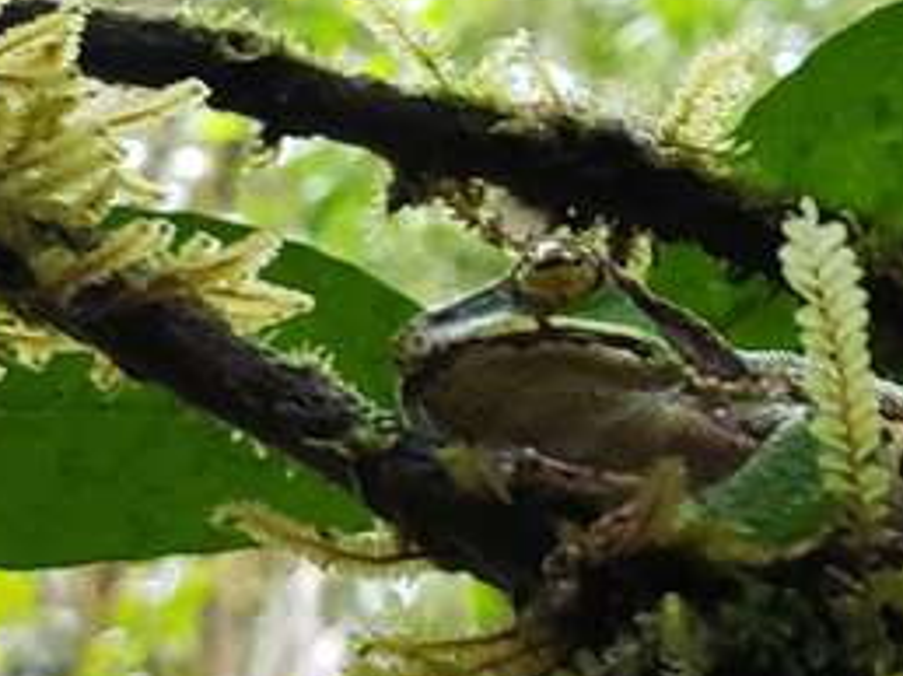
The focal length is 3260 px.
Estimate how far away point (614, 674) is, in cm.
18.4
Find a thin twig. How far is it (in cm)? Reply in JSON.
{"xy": [327, 432], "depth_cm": 19.1}
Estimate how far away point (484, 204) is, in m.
0.248
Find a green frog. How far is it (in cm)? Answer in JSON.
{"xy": [698, 415], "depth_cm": 19.9}
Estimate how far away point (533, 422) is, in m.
0.198
